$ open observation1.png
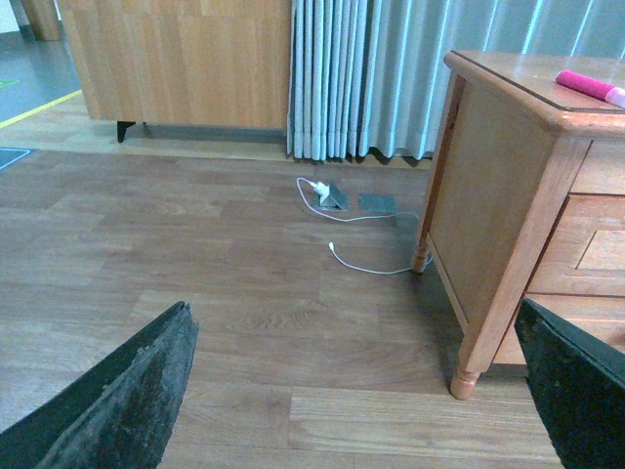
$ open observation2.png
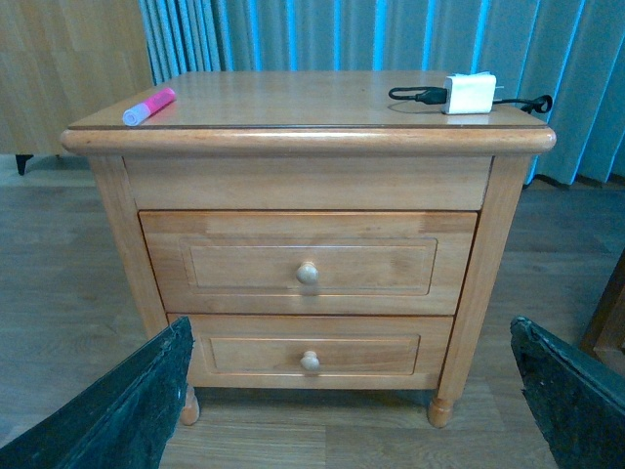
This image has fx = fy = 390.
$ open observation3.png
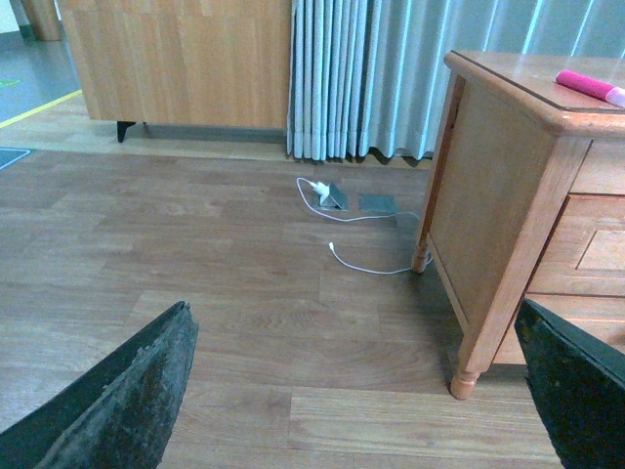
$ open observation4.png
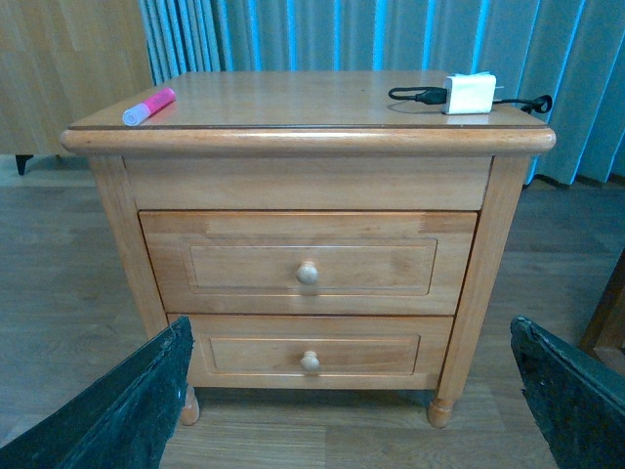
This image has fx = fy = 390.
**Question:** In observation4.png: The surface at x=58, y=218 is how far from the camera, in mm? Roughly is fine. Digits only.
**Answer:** 1314

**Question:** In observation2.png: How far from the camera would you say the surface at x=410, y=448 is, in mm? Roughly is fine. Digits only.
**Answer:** 613

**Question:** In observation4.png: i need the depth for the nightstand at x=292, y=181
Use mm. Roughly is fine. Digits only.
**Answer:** 406

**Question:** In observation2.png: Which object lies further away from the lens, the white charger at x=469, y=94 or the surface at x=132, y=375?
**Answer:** white charger at x=469, y=94

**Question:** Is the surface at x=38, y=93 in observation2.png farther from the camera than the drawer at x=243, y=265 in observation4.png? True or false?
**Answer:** True.

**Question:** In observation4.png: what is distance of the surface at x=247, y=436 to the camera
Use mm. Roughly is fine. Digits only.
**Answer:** 629

